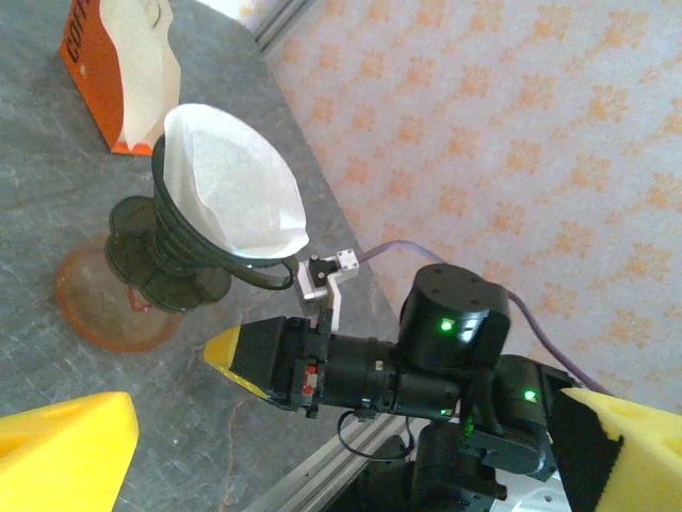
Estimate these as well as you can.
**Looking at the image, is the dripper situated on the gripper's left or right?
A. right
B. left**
B.

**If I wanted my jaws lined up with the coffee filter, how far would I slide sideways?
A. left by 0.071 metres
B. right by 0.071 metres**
A.

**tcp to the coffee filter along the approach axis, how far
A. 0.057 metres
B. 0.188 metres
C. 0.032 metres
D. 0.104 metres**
B.

